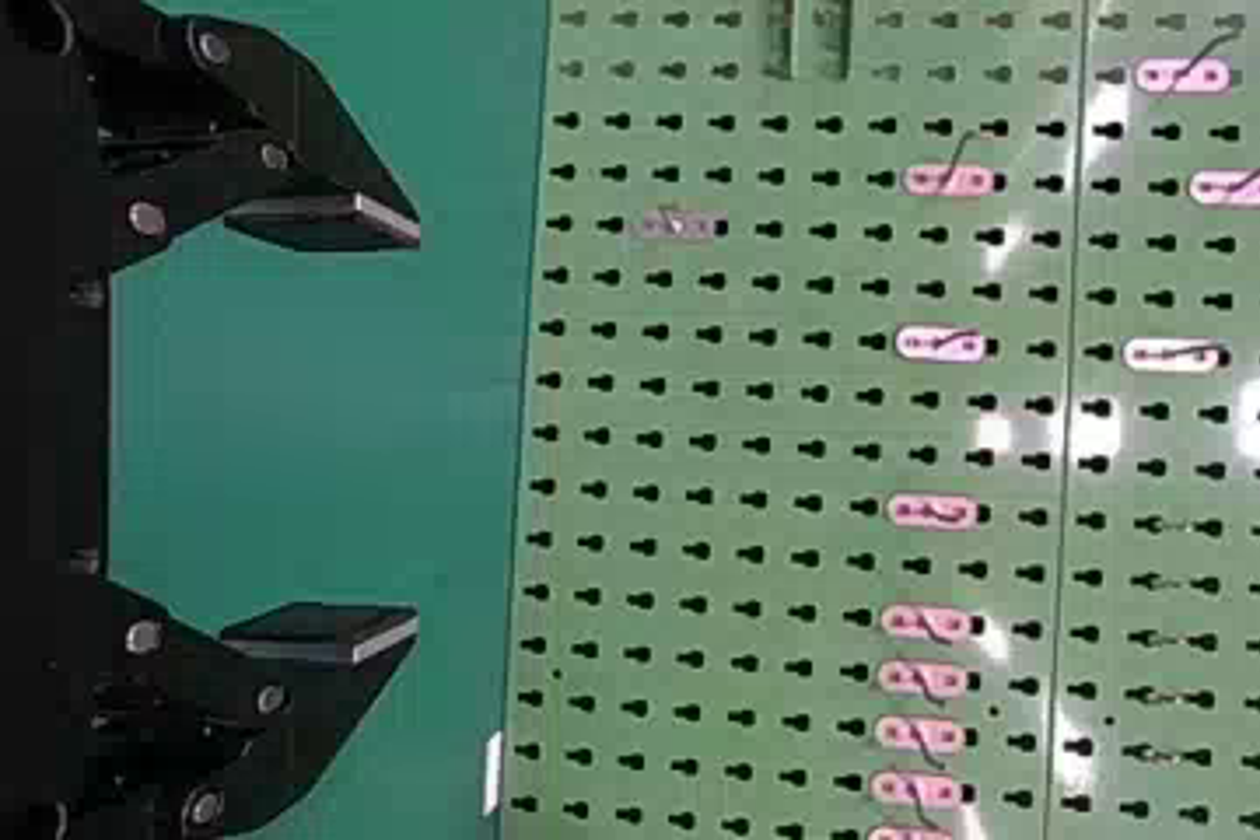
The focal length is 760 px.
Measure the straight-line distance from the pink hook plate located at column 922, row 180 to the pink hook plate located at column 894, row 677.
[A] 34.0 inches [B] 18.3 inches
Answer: B
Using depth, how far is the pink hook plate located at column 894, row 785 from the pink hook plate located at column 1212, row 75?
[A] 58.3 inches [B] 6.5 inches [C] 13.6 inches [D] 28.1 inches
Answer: D
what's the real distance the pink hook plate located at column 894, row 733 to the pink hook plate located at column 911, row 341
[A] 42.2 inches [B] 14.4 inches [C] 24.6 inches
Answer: B
